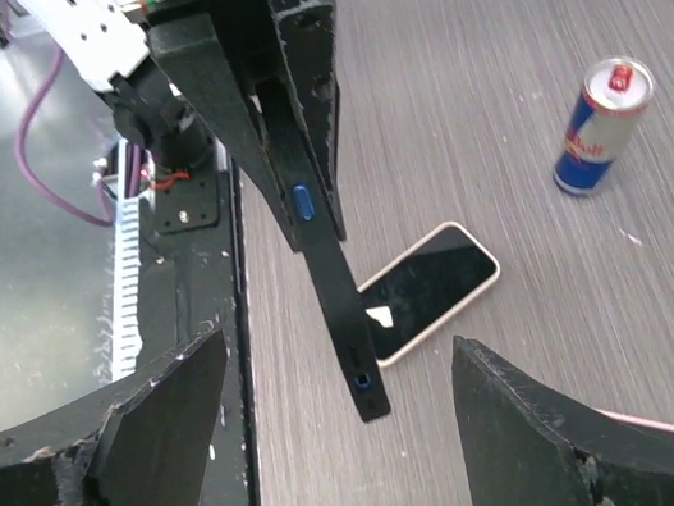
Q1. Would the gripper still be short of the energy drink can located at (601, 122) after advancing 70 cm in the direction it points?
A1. No.

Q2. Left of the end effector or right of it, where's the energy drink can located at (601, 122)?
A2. right

